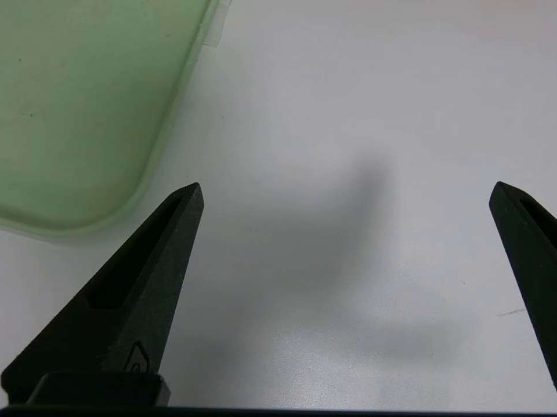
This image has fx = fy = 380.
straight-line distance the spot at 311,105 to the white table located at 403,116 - 2.0 inches
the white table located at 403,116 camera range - 7.9 inches
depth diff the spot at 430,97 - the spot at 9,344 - 1.7 inches
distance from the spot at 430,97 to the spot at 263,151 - 4.0 inches
